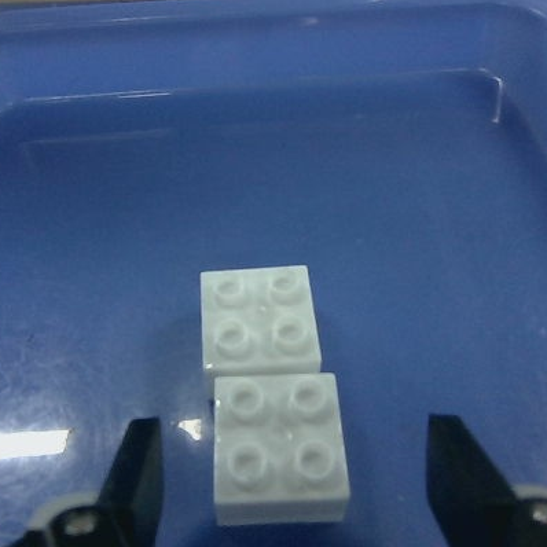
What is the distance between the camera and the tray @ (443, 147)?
approx. 251 mm
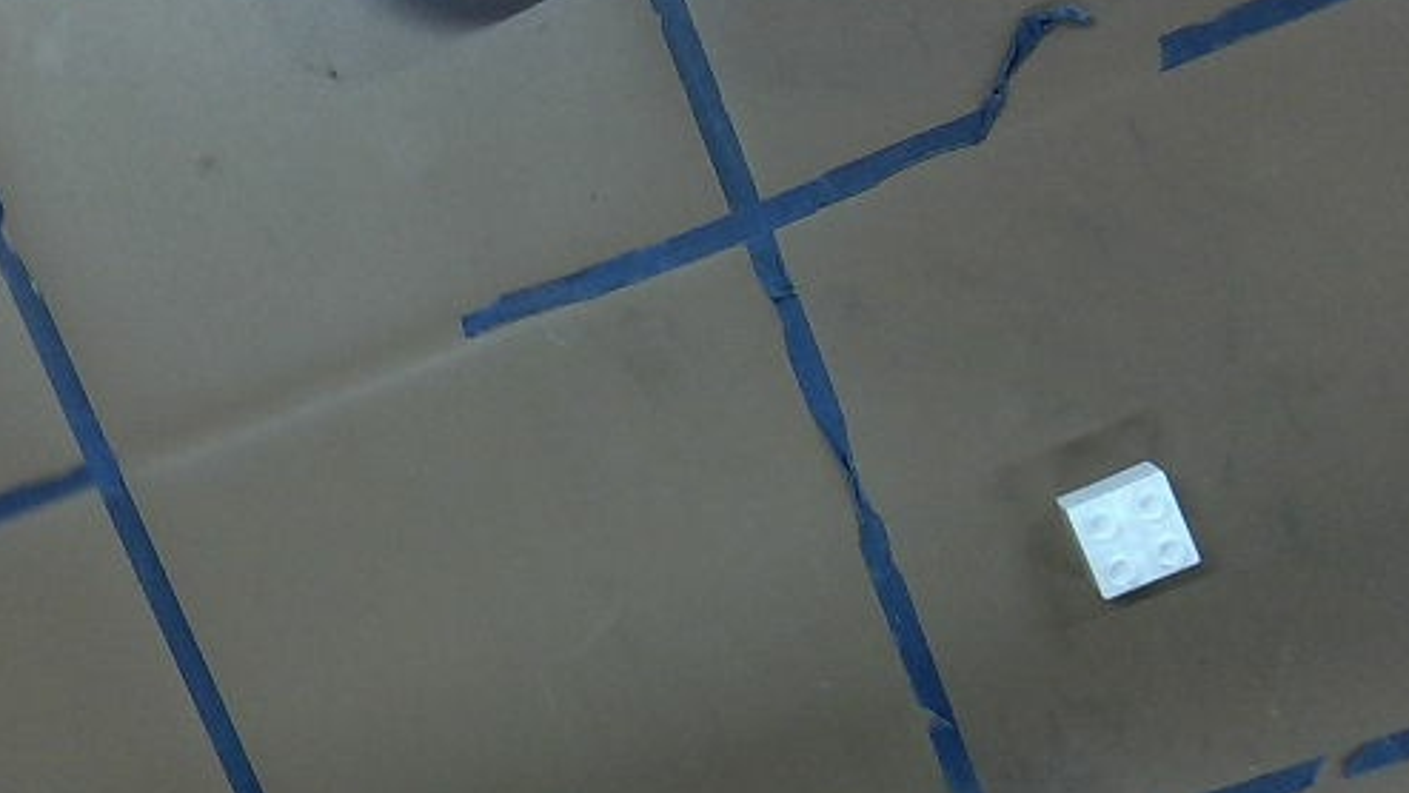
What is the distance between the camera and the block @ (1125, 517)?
approx. 412 mm
